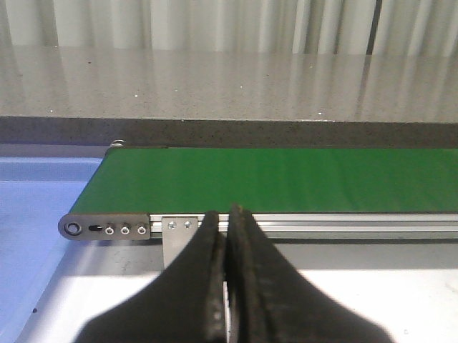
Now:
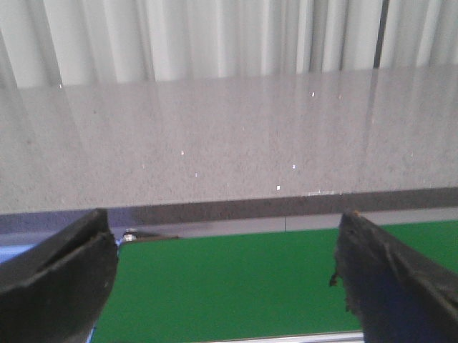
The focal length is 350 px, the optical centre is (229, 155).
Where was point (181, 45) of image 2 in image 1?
[181, 15]
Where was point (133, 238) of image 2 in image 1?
[121, 145]
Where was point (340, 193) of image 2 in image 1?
[334, 121]
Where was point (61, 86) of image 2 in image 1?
[56, 46]
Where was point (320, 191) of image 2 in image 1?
[313, 119]
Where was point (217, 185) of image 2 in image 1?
[211, 110]
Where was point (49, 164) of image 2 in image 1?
[38, 89]
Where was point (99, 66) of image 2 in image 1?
[97, 29]
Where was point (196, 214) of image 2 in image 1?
[187, 133]
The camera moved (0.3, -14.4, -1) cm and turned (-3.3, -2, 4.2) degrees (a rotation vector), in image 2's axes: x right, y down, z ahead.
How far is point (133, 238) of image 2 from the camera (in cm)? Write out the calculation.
In image 1: (121, 145)
Lens distortion: small
Corrected for the turn = (121, 145) rotated by (3.3, 2, -4.2) degrees = (133, 132)
Shift in y = 132 - 238 = -106 px
Pixels from centre = 132 - 155 = -23 px
Depth = (focal length × move down - pixels from centre × move ahead) / shift = (350 × (-14.4) - (-23) × (-1)) / (-106) = (-5040 - 23) / (-106) = -5063 / (-106) = 47.8 cm
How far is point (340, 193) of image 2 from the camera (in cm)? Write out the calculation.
In image 1: (334, 121)
Lens distortion: small
Corrected for the turn = (334, 121) rotated by (3.3, 2, -4.2) degrees = (345, 92)
Shift in y = 92 - 193 = -101 px
Pixels from centre = 92 - 155 = -63 px
Depth = (focal length × move down - pixels from centre × move ahead) / shift = (350 × (-14.4) - (-63) × (-1)) / (-101) = (-5040 - 63) / (-101) = -5103 / (-101) = 50.5 cm
